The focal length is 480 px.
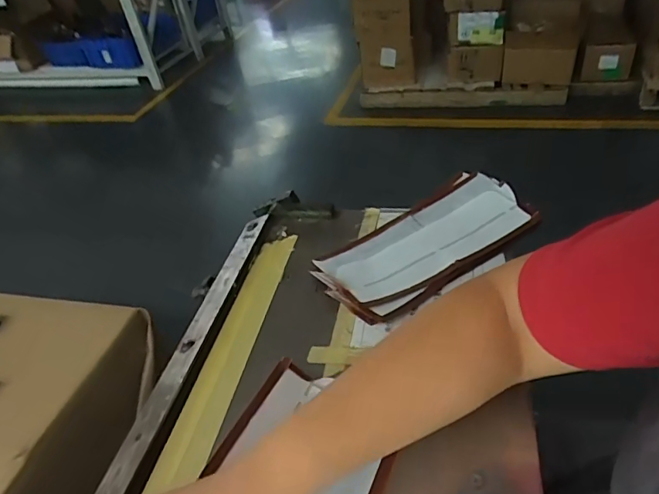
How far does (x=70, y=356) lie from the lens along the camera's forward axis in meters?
0.684

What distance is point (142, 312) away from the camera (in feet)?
2.415

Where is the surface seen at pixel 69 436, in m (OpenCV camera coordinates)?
(-0.337, 0.247, 0.656)

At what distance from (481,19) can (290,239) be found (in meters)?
1.726

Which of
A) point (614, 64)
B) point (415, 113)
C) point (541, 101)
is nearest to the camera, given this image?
point (614, 64)

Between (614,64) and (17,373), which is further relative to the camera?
(614,64)

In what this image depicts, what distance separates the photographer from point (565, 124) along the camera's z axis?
2.298 metres

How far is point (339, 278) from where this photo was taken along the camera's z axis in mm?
486

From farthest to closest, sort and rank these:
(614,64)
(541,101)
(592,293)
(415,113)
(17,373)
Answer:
1. (415,113)
2. (541,101)
3. (614,64)
4. (17,373)
5. (592,293)

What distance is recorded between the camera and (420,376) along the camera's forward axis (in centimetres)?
28.4

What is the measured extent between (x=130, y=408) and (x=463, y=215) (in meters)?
0.554

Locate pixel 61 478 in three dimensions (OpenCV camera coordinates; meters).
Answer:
(-0.337, 0.293, 0.638)

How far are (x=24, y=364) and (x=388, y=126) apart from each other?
2.342 meters

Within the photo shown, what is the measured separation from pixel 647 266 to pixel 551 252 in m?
0.069

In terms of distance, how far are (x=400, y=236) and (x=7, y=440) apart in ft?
1.681

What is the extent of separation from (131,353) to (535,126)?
2.296m

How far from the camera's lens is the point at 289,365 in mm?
392

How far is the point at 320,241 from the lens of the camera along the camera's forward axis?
56.0 centimetres

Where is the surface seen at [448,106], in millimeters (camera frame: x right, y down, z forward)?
(665, -784, 2653)

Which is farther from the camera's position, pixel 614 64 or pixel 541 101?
pixel 541 101

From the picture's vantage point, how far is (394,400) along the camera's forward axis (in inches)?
11.03

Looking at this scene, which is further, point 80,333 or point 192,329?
point 80,333

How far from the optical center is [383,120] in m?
2.747
